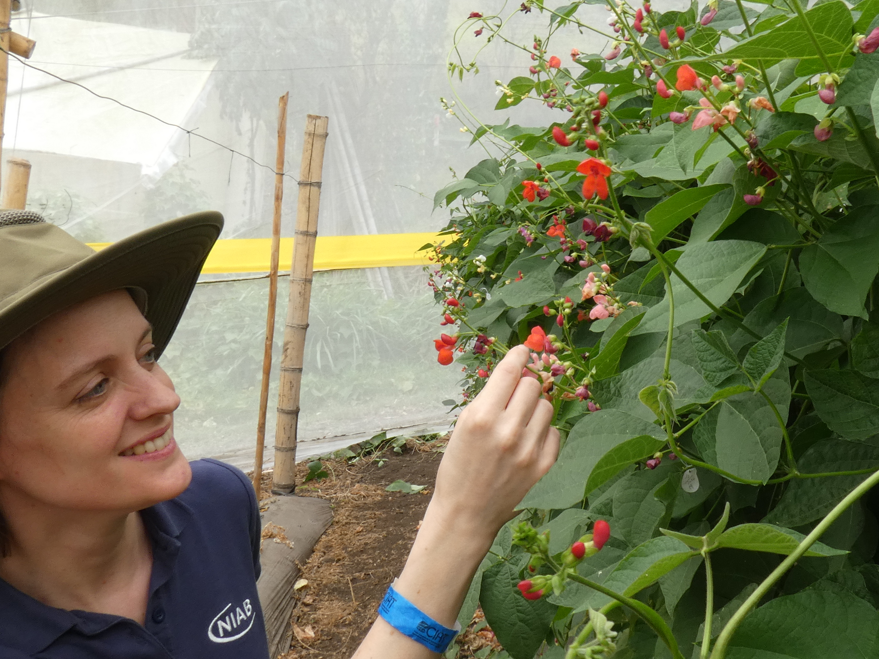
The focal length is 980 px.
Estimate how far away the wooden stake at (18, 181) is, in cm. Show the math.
Edges: (19, 158), (13, 209)
Actual size ≈ 20.7 cm
Size in pixels = sqrt((19 - 13)^2 + (209 - 158)^2) = 51 px
Depth = focal length * actual size / size in pixels = 980 * 20.7 / 51 = 397.8 cm
